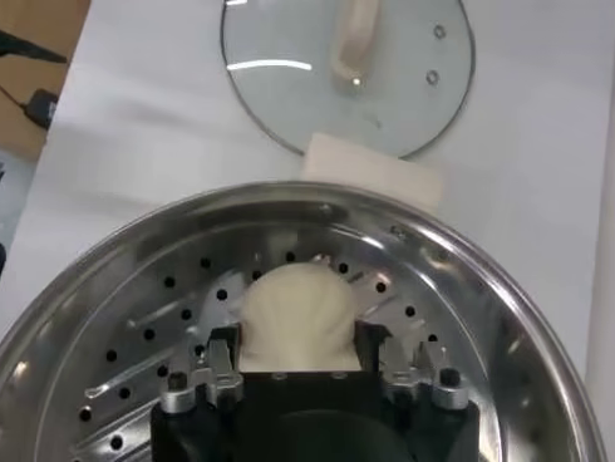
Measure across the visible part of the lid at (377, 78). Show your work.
Actual span: about 26.5 cm
Edges: (231, 78), (471, 78)
Span in the image = 471 - 231 = 240 px
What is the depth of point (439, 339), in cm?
26.2
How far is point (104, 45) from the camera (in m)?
0.433
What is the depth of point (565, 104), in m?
0.473
